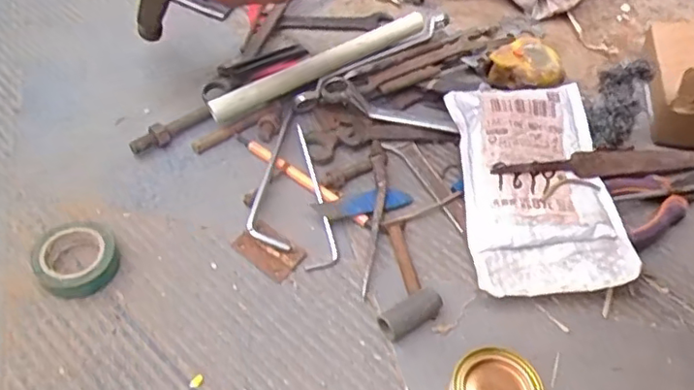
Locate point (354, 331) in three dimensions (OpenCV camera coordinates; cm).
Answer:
(0.5, 9.8, 42.8)

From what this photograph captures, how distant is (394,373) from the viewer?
41.3 cm

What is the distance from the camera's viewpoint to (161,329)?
1.366ft

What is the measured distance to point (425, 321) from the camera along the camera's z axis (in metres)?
0.433

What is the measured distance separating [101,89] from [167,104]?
0.061 metres

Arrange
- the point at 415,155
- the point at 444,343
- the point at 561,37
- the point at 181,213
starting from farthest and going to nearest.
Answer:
1. the point at 561,37
2. the point at 415,155
3. the point at 181,213
4. the point at 444,343

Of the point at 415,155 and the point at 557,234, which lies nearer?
the point at 557,234

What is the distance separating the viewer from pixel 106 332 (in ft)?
1.346

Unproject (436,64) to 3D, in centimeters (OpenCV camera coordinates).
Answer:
(8.8, -12.9, 58.9)

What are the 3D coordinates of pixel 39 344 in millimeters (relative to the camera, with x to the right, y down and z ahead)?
(-206, 100, 400)

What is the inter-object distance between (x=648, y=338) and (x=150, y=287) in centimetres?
36.9

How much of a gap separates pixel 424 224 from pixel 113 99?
30.0 cm

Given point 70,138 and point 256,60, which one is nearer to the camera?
point 70,138

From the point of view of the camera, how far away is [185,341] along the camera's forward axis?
0.414m

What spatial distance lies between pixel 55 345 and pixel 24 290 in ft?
0.157

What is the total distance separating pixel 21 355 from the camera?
395 millimetres

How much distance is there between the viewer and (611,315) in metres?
0.450

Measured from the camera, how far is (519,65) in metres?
0.559

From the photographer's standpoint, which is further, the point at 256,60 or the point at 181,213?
the point at 256,60

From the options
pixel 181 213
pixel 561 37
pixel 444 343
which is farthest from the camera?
pixel 561 37

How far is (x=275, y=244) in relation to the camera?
45.5 cm

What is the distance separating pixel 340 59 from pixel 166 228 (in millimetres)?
222

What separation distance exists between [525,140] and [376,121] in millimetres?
133
